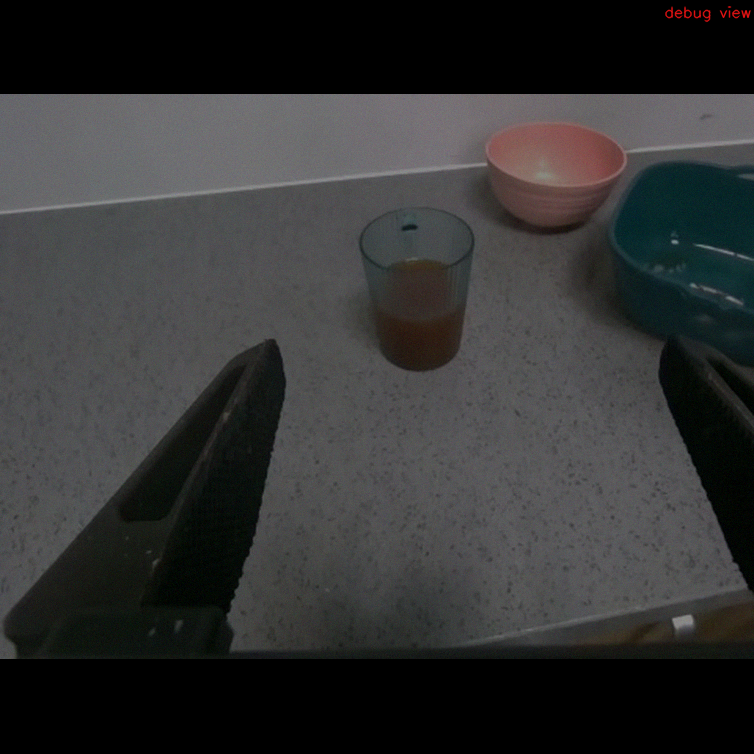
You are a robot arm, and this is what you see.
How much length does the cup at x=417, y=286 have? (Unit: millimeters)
It's 130mm long.
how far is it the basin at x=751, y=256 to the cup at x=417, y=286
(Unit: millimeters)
They're about 374mm apart.
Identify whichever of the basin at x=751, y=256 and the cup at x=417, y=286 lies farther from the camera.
The basin is further.
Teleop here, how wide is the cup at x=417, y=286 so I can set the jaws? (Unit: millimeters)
Something like 75mm.
